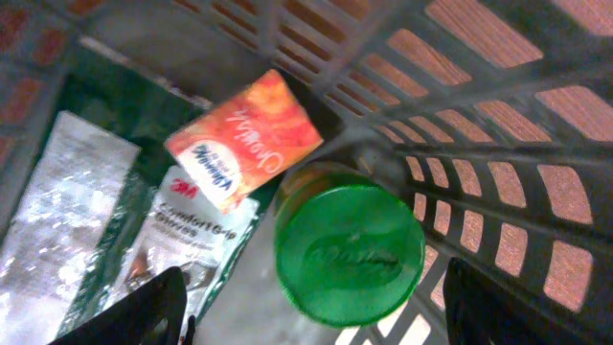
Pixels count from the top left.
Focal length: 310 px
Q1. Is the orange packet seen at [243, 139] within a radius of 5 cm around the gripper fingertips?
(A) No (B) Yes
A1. (A)

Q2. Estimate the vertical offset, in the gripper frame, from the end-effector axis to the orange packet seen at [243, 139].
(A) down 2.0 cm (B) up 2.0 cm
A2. (B)

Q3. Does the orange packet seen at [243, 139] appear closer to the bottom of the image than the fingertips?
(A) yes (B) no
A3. (B)

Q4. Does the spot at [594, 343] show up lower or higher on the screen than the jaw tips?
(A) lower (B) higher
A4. (A)

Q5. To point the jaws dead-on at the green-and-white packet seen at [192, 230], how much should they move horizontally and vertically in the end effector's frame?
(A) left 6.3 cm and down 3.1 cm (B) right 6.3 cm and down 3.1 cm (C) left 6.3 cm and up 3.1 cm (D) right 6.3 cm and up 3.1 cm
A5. (A)

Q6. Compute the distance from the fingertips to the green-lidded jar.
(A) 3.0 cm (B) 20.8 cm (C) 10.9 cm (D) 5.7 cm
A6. (A)

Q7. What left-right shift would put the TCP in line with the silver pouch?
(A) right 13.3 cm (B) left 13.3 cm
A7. (B)

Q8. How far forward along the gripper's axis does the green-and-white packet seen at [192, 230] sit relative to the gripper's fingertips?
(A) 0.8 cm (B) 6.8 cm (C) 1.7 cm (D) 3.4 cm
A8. (B)

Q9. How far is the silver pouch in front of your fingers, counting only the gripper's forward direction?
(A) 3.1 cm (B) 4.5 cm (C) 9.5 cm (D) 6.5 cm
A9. (D)

